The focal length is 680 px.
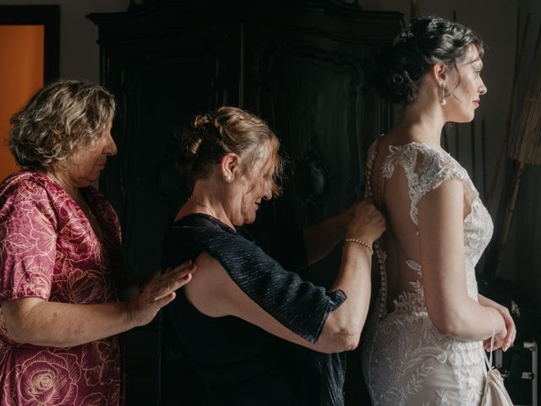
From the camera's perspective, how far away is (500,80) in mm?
3350

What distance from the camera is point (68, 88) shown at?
5.47 ft

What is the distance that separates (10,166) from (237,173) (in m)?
3.44

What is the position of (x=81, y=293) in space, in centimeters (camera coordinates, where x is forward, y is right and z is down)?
(162, -45, 21)

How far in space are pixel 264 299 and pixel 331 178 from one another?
58.0 inches

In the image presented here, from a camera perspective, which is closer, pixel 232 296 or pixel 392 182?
pixel 232 296

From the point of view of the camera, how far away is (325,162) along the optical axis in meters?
2.75

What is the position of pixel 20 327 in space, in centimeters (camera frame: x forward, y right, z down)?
(146, -53, 27)

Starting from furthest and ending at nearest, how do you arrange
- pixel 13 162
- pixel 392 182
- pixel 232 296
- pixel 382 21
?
1. pixel 13 162
2. pixel 382 21
3. pixel 392 182
4. pixel 232 296

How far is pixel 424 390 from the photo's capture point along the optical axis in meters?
1.56

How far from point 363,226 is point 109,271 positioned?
0.64 meters

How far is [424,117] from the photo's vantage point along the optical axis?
166 centimetres

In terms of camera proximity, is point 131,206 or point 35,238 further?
point 131,206

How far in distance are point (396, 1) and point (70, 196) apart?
2.23 metres

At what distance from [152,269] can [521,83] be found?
193 cm

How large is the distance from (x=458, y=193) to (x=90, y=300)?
89 cm

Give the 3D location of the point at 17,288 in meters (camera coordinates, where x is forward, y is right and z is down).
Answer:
(1.46, -0.54, 0.18)

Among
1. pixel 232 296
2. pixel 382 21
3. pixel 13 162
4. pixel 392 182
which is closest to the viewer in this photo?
pixel 232 296

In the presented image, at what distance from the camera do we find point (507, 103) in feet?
11.0

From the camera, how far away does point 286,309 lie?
1.33m

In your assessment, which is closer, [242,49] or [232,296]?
[232,296]

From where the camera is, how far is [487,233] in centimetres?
163

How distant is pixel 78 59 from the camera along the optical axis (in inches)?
138
